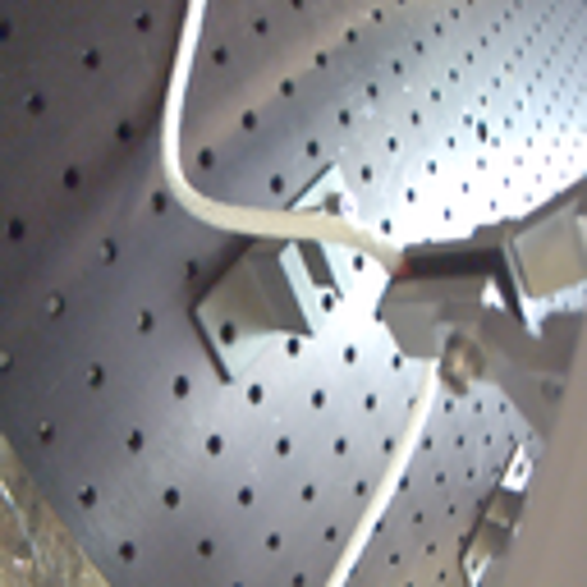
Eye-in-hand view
Give me the depth of the grey clip @ 272,295.
7.7 inches.

The grey clip @ 272,295 to the spot at pixel 557,181, how far?
12.4 inches.

The spot at pixel 254,171 vs the spot at pixel 38,382: is the first one farther from the camera? Write 1 for yes and 0 for no.
1

Which is at a greater distance from the camera, the spot at pixel 359,359 or the spot at pixel 217,272?
The spot at pixel 359,359.

